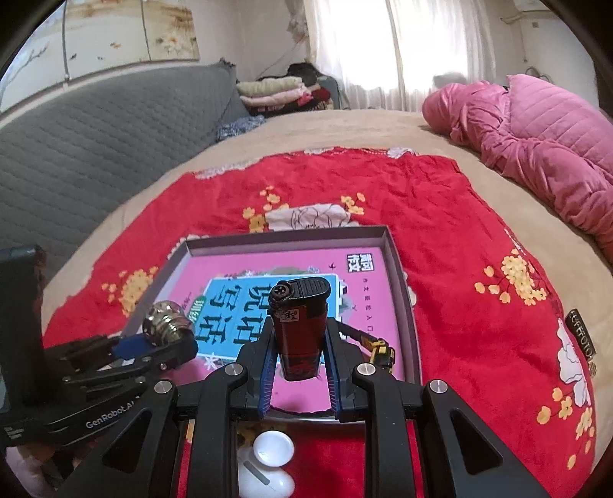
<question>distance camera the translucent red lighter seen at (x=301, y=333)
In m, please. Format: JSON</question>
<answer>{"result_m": 0.10}</answer>
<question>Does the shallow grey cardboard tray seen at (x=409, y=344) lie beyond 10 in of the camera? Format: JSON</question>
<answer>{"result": false}</answer>
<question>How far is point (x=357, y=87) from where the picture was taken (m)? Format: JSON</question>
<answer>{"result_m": 2.05}</answer>
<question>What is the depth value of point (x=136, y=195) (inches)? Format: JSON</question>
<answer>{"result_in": 28}</answer>
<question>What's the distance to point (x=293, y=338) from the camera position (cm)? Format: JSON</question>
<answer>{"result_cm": 10}</answer>
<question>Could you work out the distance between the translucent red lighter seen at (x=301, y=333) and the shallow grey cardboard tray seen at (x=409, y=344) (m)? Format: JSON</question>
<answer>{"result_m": 0.12}</answer>
